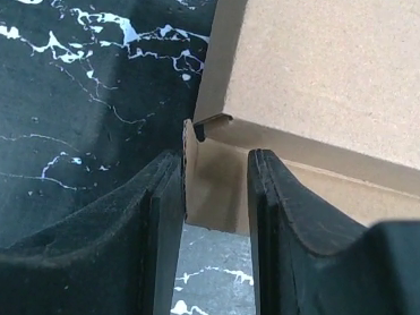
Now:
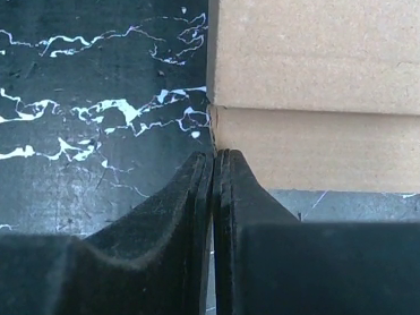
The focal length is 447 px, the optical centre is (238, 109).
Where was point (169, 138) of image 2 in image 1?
[160, 72]
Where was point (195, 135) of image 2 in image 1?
[185, 77]
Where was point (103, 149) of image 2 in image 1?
[93, 59]
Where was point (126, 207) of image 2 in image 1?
[99, 126]
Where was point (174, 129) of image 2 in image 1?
[168, 65]
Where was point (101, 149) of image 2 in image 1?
[90, 58]
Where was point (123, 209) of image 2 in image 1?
[97, 126]
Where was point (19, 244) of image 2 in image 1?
on the gripper
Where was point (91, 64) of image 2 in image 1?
out of view
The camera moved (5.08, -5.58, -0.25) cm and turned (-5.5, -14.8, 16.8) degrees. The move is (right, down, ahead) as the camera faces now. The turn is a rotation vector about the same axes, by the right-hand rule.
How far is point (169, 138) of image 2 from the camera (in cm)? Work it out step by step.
In image 1: (160, 72)
Lens distortion: small
Without the rotation = (160, 72) rotated by (5.5, 14.8, -16.8) degrees = (261, 37)
Disparity in y = 37 - 138 = -101 px
Pixels from centre = 37 - 109 = -72 px
Depth = (focal length * move down - pixels from centre * move ahead) / disparity = (447 * (-5.58) - (-72) * (-0.25)) / (-101) = (-2494.26 - 18) / (-101) = -2512.26 / (-101) = 24.9 cm
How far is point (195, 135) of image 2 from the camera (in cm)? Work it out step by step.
In image 1: (185, 77)
Lens distortion: small
Without the rotation = (185, 77) rotated by (5.5, 14.8, -16.8) degrees = (286, 34)
Disparity in y = 34 - 135 = -101 px
Pixels from centre = 34 - 109 = -75 px
Depth = (focal length * move down - pixels from centre * move ahead) / disparity = (447 * (-5.58) - (-75) * (-0.25)) / (-101) = (-2494.26 - 18.75) / (-101) = -2513.01 / (-101) = 24.9 cm
